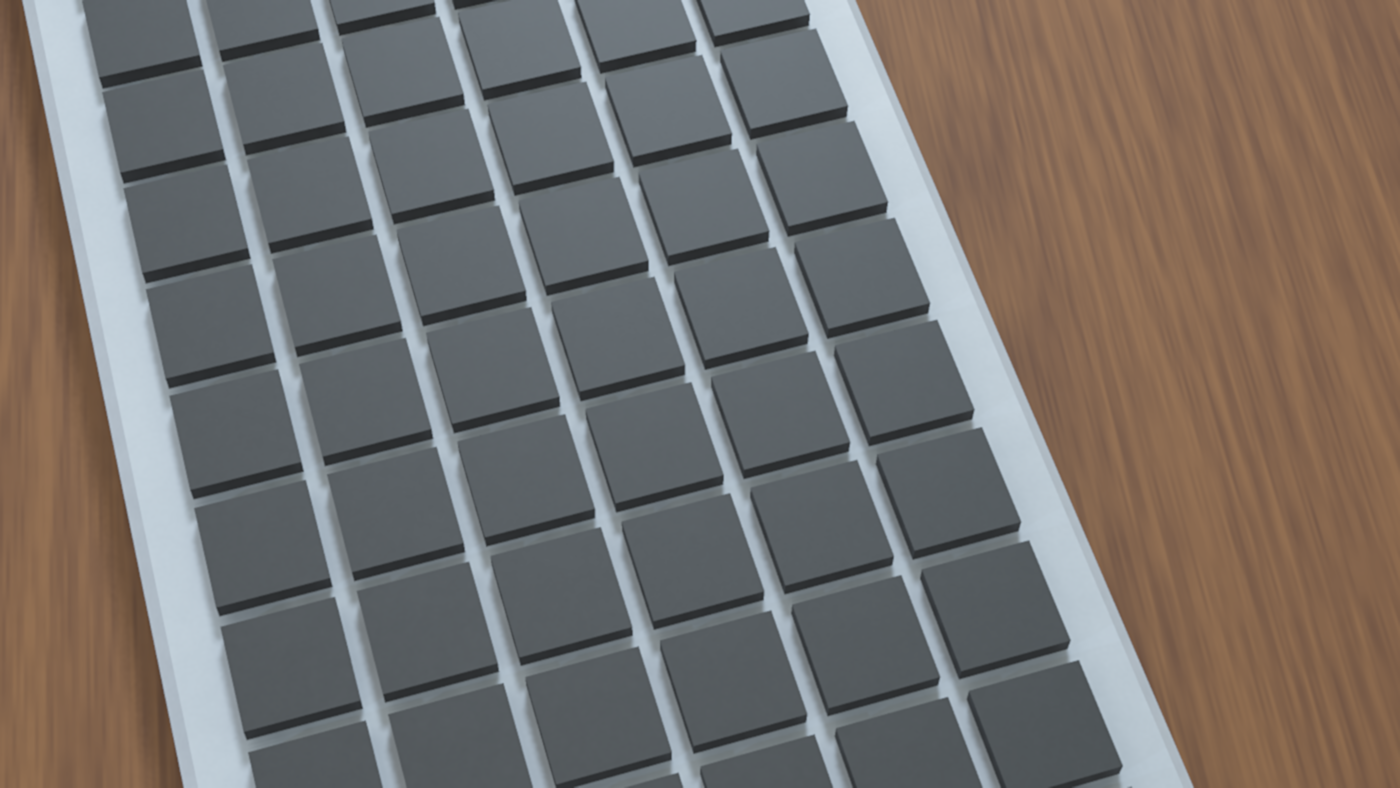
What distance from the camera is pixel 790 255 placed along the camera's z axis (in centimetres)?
35.7

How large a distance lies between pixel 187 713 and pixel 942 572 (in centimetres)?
10.5

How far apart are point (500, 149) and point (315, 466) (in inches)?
2.38

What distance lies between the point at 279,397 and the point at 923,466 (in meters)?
0.09

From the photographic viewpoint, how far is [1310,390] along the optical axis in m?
0.36

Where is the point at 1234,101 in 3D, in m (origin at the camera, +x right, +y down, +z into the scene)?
(0.089, -0.049, 0.391)

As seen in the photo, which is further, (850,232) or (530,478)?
(850,232)

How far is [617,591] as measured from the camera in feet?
1.07

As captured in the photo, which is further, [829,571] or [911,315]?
[911,315]

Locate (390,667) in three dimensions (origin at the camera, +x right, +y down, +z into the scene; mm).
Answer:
(-42, 37, 319)

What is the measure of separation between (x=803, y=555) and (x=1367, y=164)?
0.411 feet

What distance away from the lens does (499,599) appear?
32.7cm

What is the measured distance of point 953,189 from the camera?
1.249 ft

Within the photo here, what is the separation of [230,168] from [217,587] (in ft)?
0.24

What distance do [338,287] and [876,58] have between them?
0.311 ft

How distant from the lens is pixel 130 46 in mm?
371

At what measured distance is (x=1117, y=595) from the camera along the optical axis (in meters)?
0.34

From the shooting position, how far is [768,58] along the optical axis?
0.37 m

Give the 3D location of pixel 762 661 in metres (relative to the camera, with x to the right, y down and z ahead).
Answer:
(0.009, 0.036, 0.320)

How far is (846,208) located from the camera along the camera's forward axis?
0.36 m
